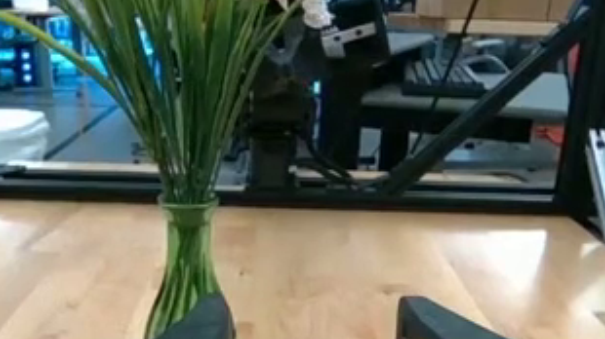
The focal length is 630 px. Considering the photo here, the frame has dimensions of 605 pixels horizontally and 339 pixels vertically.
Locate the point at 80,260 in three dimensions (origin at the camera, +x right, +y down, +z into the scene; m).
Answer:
(-0.206, 0.084, 0.571)

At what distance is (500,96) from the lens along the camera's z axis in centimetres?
77.3

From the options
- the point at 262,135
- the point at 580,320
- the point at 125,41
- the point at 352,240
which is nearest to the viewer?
the point at 125,41

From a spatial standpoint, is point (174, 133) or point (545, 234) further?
point (545, 234)

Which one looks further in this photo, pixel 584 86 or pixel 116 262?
pixel 584 86

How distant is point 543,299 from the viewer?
0.538 metres

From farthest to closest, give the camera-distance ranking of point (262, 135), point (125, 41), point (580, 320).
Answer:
point (262, 135), point (580, 320), point (125, 41)

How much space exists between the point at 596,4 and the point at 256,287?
1.637ft

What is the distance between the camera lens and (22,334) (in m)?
0.442

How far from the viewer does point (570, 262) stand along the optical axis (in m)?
0.622

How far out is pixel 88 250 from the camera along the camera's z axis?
59.2 cm

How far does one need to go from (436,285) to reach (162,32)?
348 mm

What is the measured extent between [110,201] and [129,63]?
0.452 m

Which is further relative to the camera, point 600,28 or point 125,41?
point 600,28

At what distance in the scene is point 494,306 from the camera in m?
0.521

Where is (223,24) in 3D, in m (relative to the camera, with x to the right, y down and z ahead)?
(-0.039, -0.071, 0.315)

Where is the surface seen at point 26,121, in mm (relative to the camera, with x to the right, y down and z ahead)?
(-1038, -179, 2330)

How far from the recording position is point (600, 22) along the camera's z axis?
73.5cm

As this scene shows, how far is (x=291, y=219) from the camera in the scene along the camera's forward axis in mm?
709

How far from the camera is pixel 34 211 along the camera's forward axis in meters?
0.687

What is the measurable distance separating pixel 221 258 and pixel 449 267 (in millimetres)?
214

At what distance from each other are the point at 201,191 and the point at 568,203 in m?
0.593

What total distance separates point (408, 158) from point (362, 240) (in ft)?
0.589
